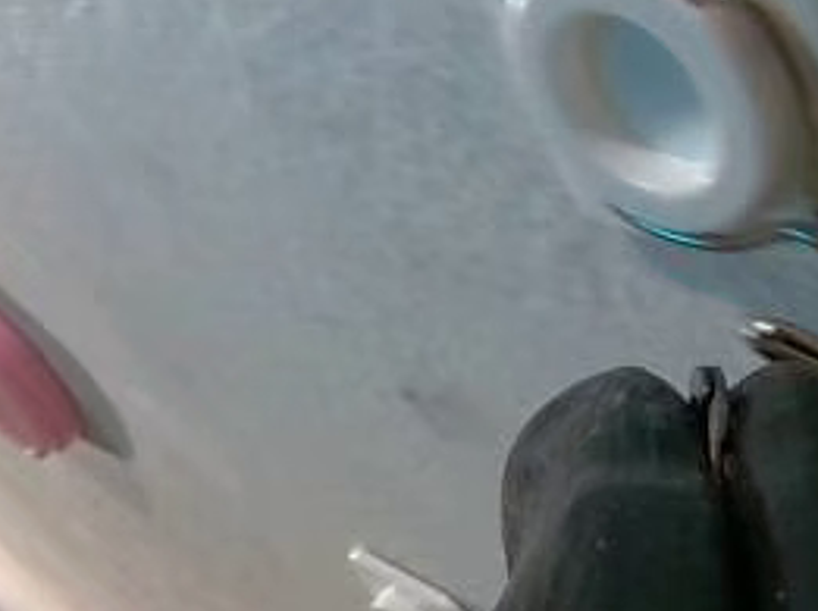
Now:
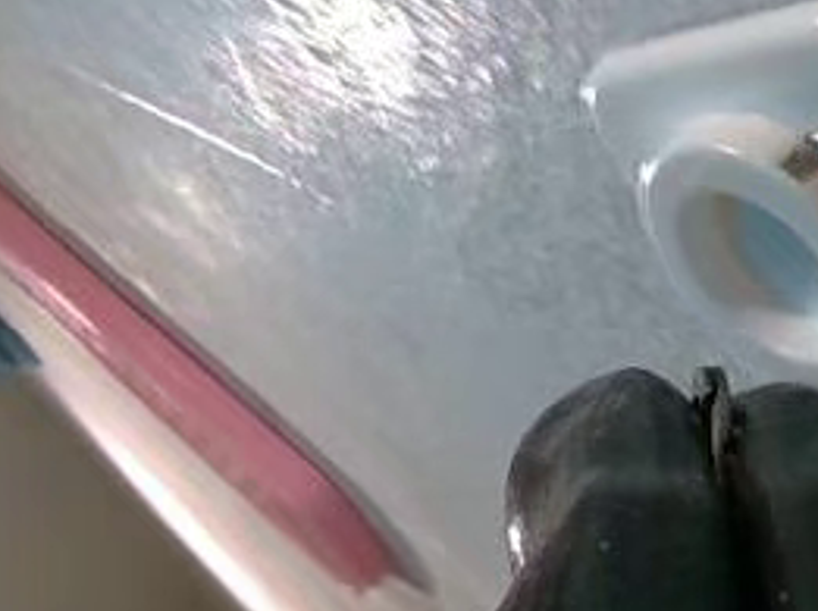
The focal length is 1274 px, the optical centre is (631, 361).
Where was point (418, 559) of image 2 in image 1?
[115, 417]
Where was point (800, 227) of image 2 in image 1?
[688, 58]
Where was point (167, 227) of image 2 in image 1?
out of view
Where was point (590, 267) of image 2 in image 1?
[403, 95]
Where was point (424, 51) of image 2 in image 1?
out of view
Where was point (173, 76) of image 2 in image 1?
out of view
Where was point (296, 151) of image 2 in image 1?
out of view
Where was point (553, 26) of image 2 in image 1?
out of view
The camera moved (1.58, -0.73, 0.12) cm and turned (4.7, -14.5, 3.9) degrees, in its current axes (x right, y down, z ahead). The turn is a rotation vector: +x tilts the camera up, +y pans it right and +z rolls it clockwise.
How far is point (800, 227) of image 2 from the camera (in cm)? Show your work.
In image 1: (688, 58)
Lens distortion: small
With the camera's turn undone = (688, 58) rotated by (-4.7, 14.5, -3.9) degrees = (1000, 142)
Shift in x = 1000 - 800 = 200 px
Pixels from centre = 1000 - 631 = 369 px
Depth = (focal length * move right - pixels from centre * move ahead) / shift = (1274 * 1.58 - 369 * 0.12) / 200 = (2012.92 - 44.28) / 200 = 1968.64 / 200 = 9.8 cm
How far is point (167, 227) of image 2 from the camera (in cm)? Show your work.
In image 1: out of view, so can't triangulate
Estimated depth ~ 32.4 cm
